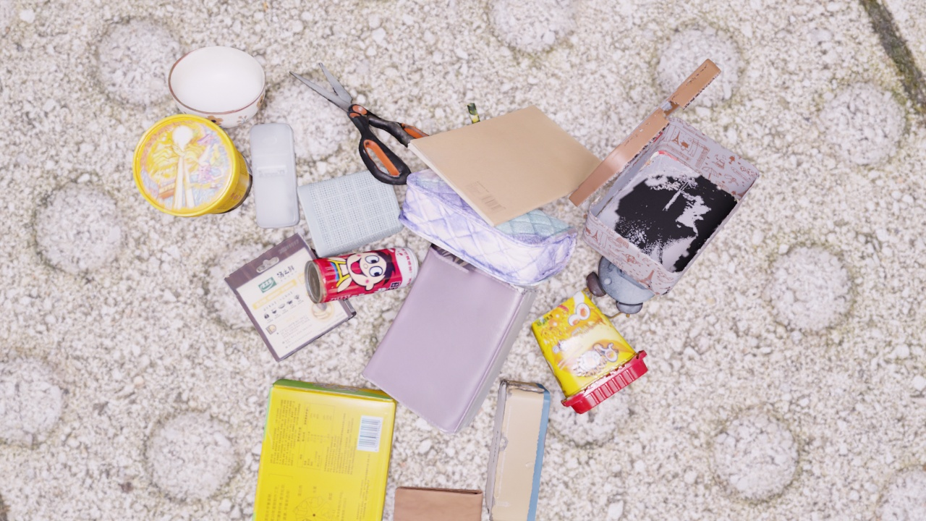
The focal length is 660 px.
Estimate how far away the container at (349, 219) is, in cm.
83.3
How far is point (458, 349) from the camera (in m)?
0.769
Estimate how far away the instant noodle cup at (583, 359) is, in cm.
82.8
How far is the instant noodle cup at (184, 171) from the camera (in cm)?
81.6
